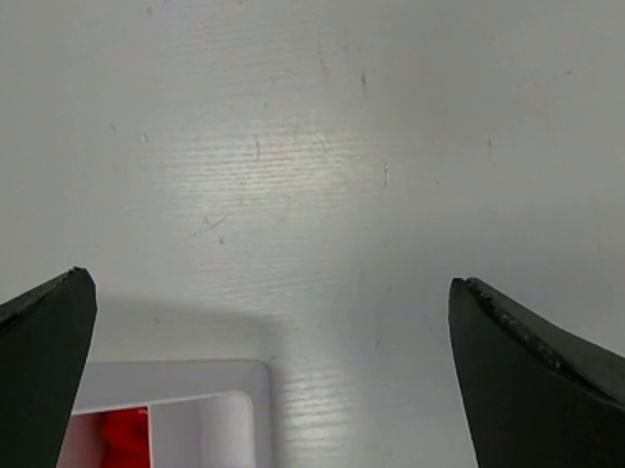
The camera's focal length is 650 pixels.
(1) Relative to my gripper, is the tray located at 219,387 on the left or the right? Format: JSON
Solution: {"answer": "left"}
(2) Distance the end effector must still advance to draw even with the tray located at 219,387? Give it in meters. Format: JSON
Solution: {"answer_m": 0.063}
